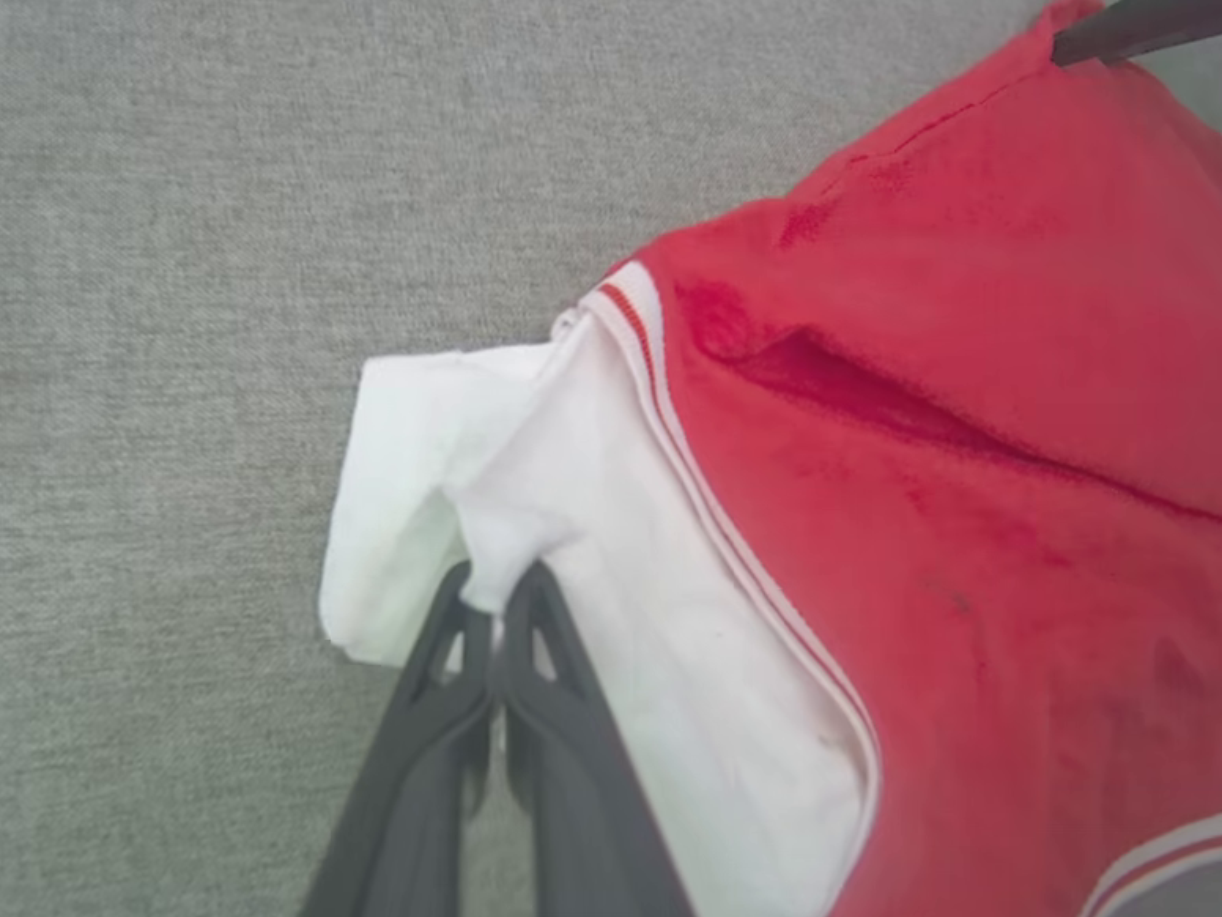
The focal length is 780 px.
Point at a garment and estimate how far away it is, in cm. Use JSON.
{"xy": [1088, 423], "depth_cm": 21.7}
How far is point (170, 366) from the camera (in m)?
0.146
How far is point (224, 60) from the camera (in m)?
0.166
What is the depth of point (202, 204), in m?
0.155
